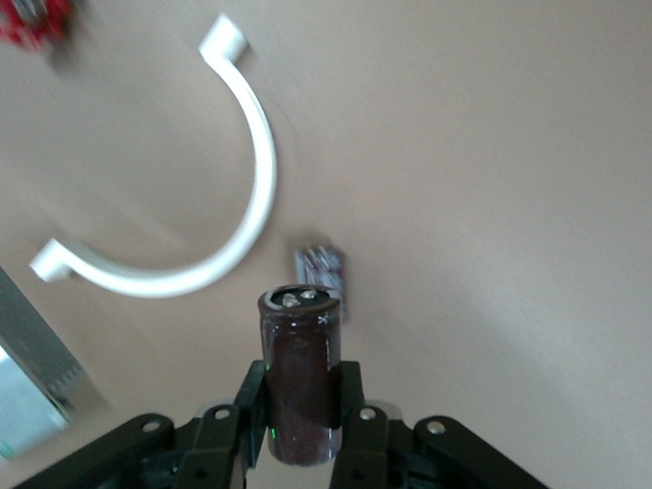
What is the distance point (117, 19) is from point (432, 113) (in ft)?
0.665

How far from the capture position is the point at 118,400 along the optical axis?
11.64 inches

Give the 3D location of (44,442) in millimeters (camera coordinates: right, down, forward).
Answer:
(-221, 150, 303)

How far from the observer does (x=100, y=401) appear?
29.6cm

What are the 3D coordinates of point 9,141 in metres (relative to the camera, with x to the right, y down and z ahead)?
(-0.208, -0.070, 0.255)

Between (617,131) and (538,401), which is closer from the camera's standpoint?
(617,131)

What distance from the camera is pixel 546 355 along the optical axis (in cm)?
28.8

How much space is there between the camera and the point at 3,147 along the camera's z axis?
0.256 m

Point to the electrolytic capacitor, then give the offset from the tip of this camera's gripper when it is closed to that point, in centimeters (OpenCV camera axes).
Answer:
(300,373), offset (0.1, -2.1, -3.3)

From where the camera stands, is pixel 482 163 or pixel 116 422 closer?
pixel 482 163

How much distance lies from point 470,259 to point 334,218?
3.85 inches

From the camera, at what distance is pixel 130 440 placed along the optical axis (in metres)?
0.103

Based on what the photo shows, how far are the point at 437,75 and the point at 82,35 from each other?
221 millimetres

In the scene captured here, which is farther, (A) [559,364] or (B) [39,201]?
(A) [559,364]

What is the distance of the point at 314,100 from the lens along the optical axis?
250 mm

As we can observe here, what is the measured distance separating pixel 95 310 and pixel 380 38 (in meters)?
0.267

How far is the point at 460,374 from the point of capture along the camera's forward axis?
291mm

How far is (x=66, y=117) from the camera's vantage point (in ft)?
0.827
